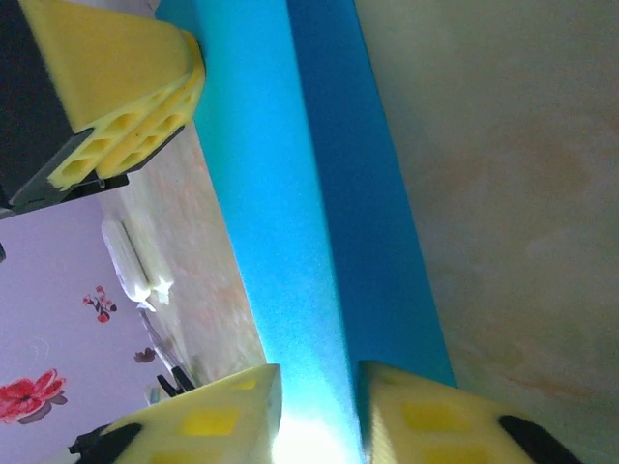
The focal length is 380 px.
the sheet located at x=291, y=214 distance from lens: 96 millimeters.
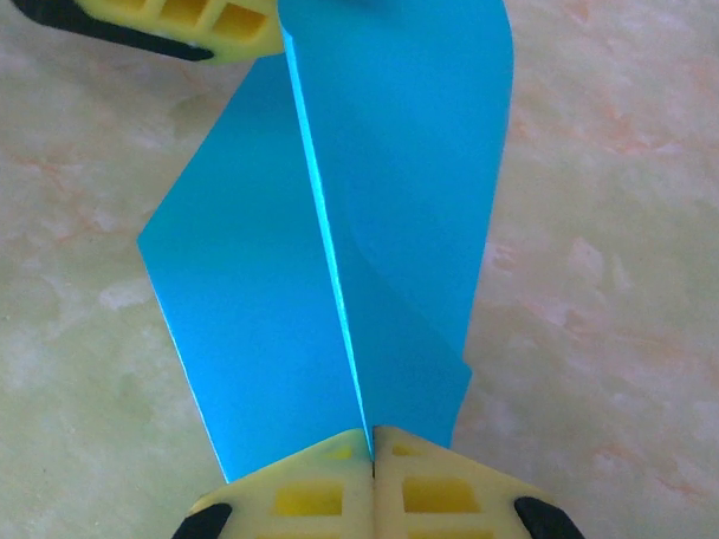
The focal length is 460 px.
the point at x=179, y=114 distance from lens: 154 millimeters.
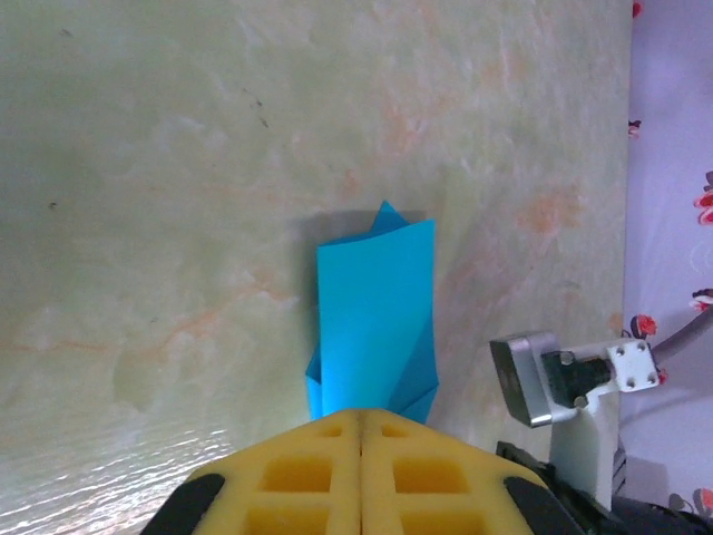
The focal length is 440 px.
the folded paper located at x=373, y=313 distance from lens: 210 millimeters.
